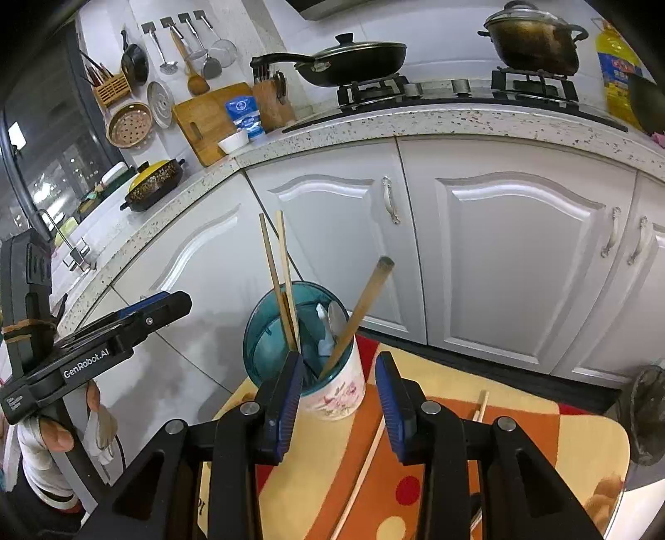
How distant is the spot at pixel (x=183, y=250) from the spot at pixel (x=520, y=281)? I need it in cm. A rough figure will do.
Answer: approx. 78 centimeters
Quick one: the spot at pixel (x=508, y=306) nearer the lens than the spot at pixel (x=523, y=247)?
Answer: no
Estimate, in the real 3D scene, the distance from the spot at pixel (x=161, y=353) to the spot at pixel (x=182, y=412). I need it in cm. A rough figure will do.
Answer: approx. 21 centimeters
Depth reading at the spot at pixel (x=182, y=412)? I need it in cm. A rough figure will do.
Answer: approx. 61 centimeters
